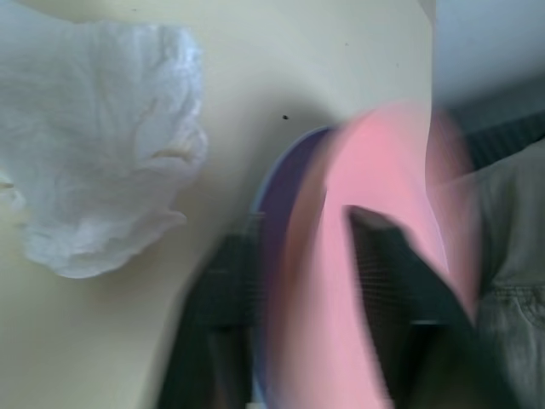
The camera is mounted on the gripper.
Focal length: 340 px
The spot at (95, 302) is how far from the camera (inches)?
4.2 inches.
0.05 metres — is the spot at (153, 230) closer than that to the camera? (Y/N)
N.
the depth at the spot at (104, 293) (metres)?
0.109 metres.
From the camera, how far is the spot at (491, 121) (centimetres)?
94.1 centimetres.
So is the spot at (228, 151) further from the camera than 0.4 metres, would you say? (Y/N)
N.
